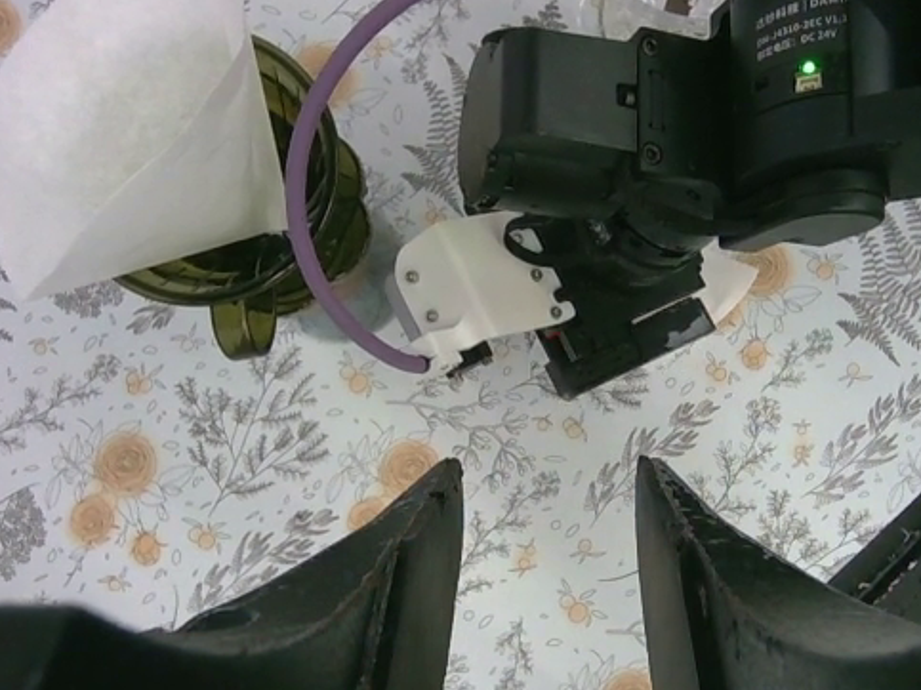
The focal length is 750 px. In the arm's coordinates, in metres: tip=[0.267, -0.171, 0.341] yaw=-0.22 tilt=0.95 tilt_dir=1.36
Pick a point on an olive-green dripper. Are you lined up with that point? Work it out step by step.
Olive-green dripper: pixel (246, 281)
Where the gripper would land if lowered straight down: (555, 455)
Offset right in the image ≈ -0.122 m
Offset up in the image ≈ 0.072 m
Image right, in the arm's axes = (cos(yaw), sin(yaw)) = (cos(-0.22), sin(-0.22)) = (0.976, -0.218)
Image up, in the arm's axes = (-sin(yaw), cos(yaw)) = (0.218, 0.976)
Move = offset right × image right + offset up × image up = -0.122 × (0.976, -0.218) + 0.072 × (0.218, 0.976) = (-0.103, 0.097) m
Target = tip + move = (0.267, -0.171) + (-0.103, 0.097) = (0.164, -0.074) m
Distance to move = √((-0.103)² + 0.097²) = 0.141 m
Lined up (within 0.02 m)? 0.141 ≥ 0.02, so no
